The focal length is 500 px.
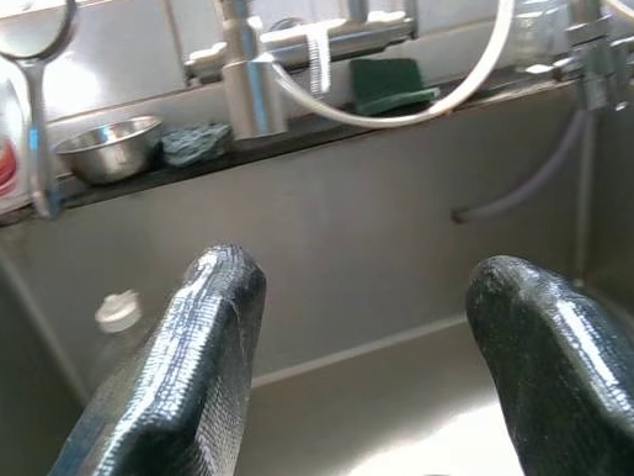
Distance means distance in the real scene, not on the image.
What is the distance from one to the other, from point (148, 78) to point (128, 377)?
39.1 centimetres

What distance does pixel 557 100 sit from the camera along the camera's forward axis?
1.388 ft

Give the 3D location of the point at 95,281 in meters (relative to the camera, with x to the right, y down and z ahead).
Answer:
(-0.179, 0.035, 0.410)

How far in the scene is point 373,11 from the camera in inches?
15.52

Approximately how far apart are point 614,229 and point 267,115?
371mm

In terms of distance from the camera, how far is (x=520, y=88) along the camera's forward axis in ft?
1.376

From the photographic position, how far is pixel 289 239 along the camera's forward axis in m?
0.433

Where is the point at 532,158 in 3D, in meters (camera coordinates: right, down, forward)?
(0.195, -0.072, 0.445)

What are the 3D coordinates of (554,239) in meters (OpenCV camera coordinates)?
(0.236, 0.002, 0.485)

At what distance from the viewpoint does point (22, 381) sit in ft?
1.204

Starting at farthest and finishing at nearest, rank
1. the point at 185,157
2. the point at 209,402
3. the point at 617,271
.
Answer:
1. the point at 617,271
2. the point at 185,157
3. the point at 209,402

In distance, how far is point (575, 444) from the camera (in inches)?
2.46

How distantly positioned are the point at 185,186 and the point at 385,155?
0.165 m

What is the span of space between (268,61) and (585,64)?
196mm

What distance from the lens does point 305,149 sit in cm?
39.9

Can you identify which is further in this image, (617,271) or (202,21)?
(617,271)

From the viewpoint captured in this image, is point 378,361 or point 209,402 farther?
point 378,361

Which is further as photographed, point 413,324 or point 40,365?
point 413,324

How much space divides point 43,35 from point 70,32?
0.022 meters

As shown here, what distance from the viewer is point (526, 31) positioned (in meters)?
0.433

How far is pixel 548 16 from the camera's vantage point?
0.423 metres

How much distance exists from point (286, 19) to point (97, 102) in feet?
0.544

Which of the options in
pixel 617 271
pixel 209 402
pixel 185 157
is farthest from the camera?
pixel 617 271
